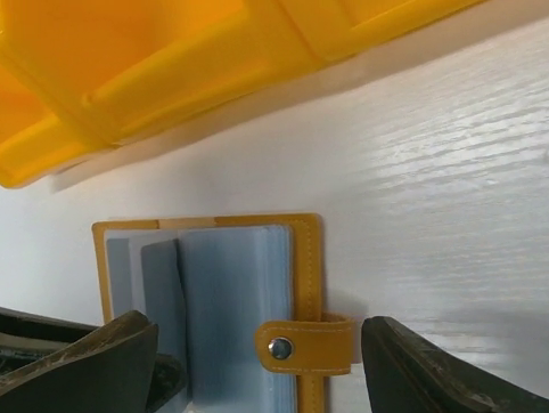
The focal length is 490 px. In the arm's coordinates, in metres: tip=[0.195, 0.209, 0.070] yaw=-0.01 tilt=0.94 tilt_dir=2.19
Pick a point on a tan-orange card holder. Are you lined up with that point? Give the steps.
Tan-orange card holder: pixel (317, 332)
Going straight down, the gripper lands at: (359, 292)
Gap right in the image ≈ -0.009 m
Gap up in the image ≈ -0.015 m
Image right, in the arm's axes = (cos(yaw), sin(yaw)) = (cos(-0.01), sin(-0.01)) = (1.000, -0.010)
Image up, in the arm's axes = (-sin(yaw), cos(yaw)) = (0.010, 1.000)
Move = gap right × image right + gap up × image up = -0.009 × (1.000, -0.010) + (-0.015) × (0.010, 1.000) = (-0.009, -0.015) m
Goal = tip + move = (0.195, 0.209) + (-0.009, -0.015) = (0.186, 0.194) m
Distance to move = √((-0.009)² + (-0.015)²) = 0.017 m
Lined up (within 0.02 m)? 0.017 < 0.02, so yes
